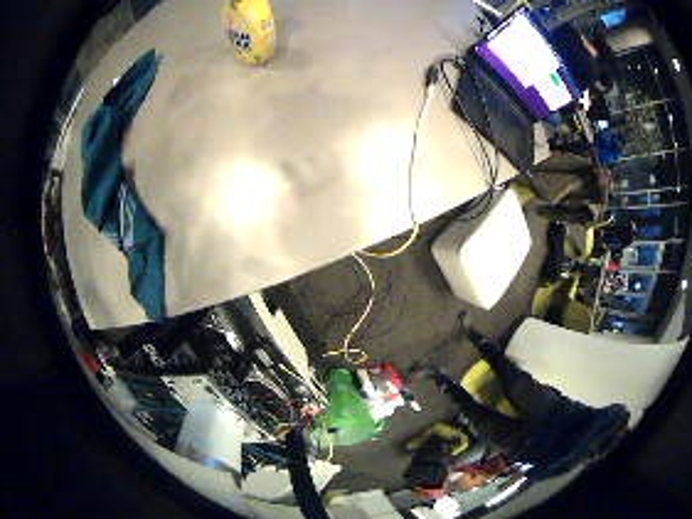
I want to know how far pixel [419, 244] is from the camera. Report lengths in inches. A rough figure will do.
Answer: about 42 in
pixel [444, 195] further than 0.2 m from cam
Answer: yep
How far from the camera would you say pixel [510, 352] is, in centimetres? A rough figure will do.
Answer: about 134 cm
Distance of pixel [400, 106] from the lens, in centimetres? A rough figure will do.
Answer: about 25 cm
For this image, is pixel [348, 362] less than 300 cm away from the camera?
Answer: yep
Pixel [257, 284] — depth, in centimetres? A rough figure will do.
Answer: about 27 cm
